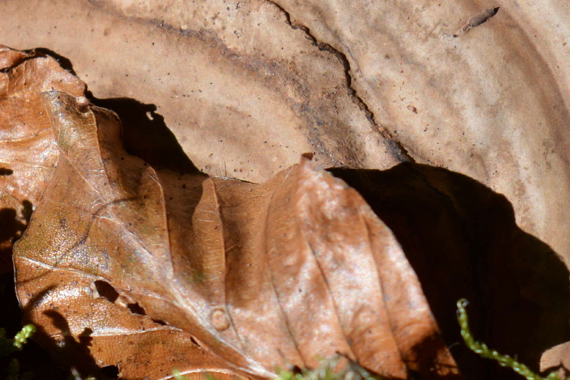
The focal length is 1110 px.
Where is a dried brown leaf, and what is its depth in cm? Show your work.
Position in the image: (216, 272)
Edge pixels: (31, 226), (436, 325)
Span in the image = √((436 - 31)² + (325 - 226)²) = 417 px
Actual span ≈ 5.2 cm
Depth = focal length · actual span / span in the image = 1110 · 5.2 / 417 = 13.8 cm
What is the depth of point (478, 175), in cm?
13.9
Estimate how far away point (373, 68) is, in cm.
14.1
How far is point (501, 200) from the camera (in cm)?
13.9
